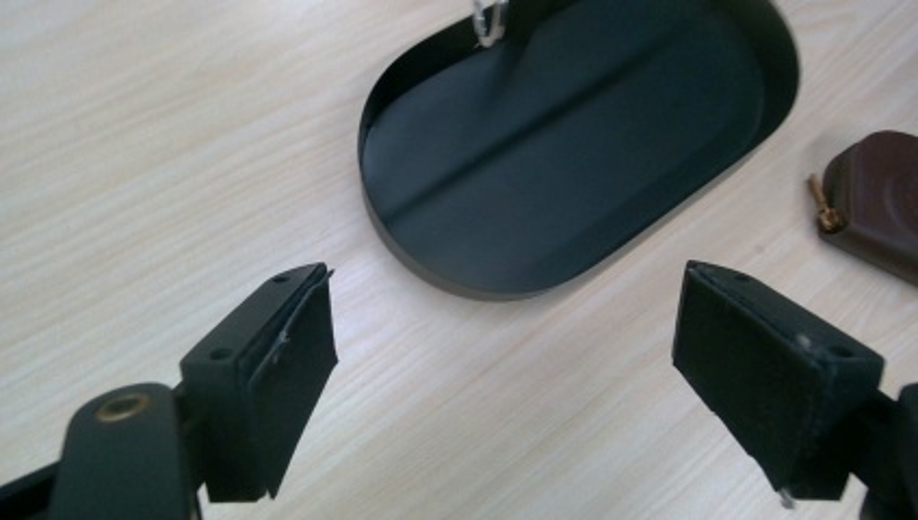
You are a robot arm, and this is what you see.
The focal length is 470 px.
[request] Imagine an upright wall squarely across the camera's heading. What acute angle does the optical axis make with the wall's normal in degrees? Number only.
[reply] 73
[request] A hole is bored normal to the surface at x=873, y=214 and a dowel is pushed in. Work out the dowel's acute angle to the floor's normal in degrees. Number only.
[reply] 3
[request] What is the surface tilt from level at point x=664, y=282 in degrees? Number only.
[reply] 0
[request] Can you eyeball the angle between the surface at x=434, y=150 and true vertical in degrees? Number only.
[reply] 89
